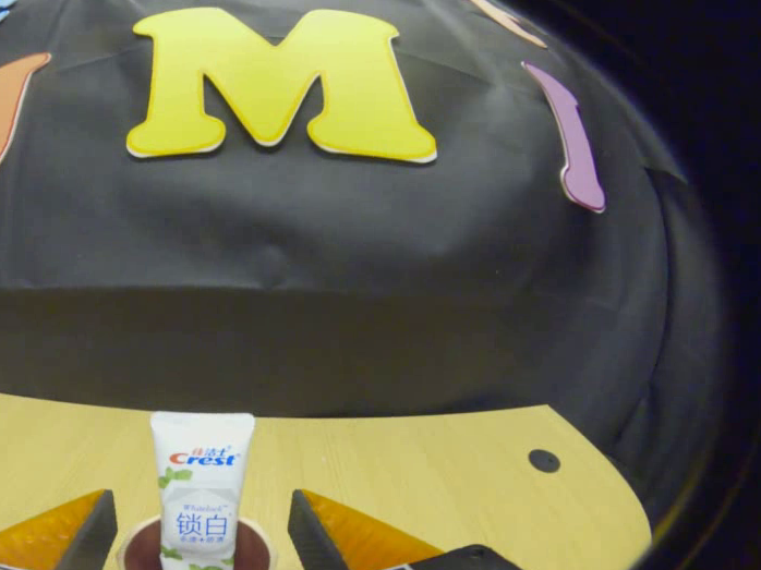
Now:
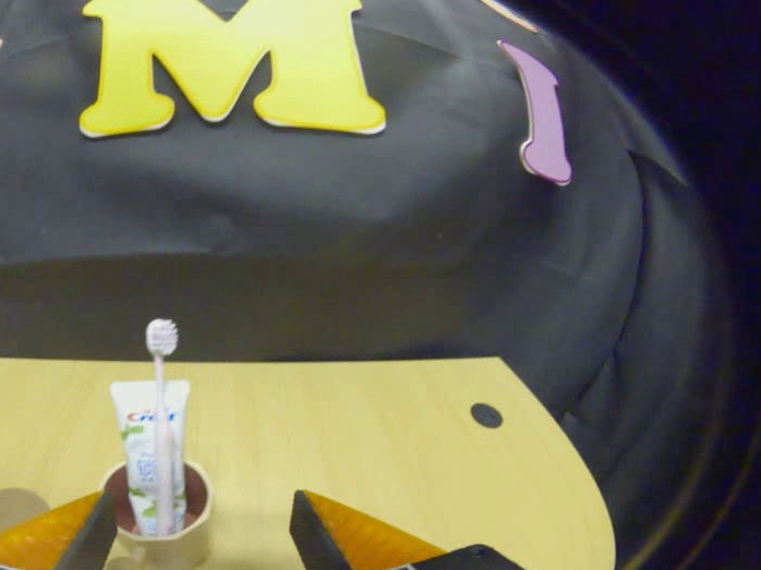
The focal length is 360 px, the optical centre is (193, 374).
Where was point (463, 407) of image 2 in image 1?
[521, 453]
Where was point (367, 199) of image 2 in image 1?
[423, 232]
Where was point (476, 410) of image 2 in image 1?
[534, 456]
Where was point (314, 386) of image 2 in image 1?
[368, 439]
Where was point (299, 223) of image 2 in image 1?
[355, 257]
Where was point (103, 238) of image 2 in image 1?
[144, 266]
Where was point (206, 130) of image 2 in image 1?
[258, 154]
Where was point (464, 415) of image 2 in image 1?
[523, 462]
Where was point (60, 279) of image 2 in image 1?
[93, 310]
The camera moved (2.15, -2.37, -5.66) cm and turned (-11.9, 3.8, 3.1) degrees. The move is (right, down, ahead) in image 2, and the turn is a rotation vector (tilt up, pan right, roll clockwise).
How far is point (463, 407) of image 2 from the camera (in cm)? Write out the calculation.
Match in image 1: (521, 453)
Lens distortion: too large to triangulate
Depth by eye ≈ 40.6 cm
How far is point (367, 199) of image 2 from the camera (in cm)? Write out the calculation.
Match in image 1: (423, 232)
Lens distortion: too large to triangulate
Depth by eye ≈ 34.8 cm
